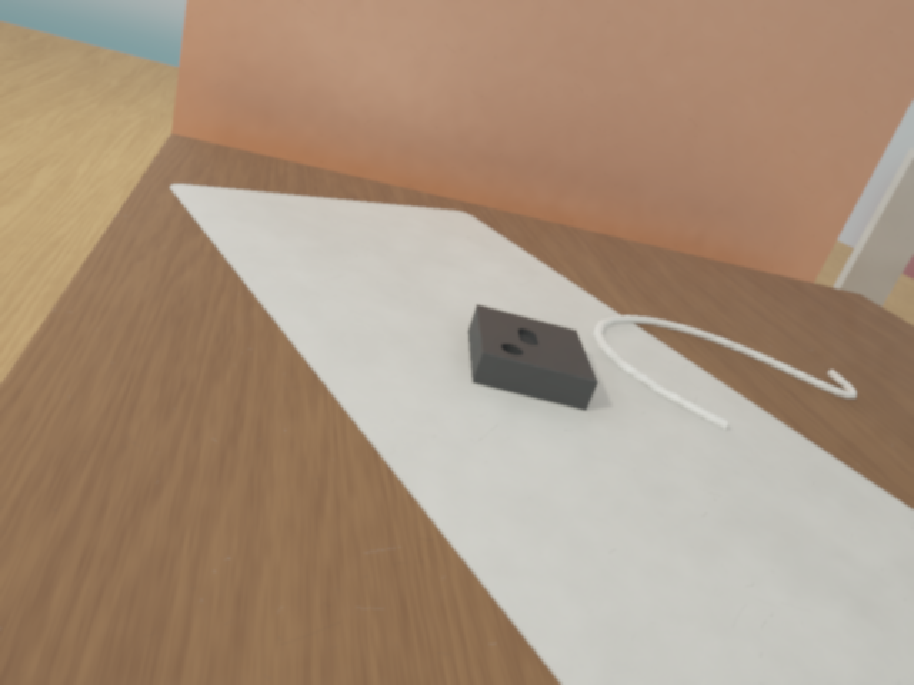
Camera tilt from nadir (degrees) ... 66
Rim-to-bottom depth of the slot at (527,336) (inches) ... 0.2
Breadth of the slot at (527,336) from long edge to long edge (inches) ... 0.5
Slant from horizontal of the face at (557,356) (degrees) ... 0
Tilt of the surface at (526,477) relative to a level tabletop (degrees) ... 0
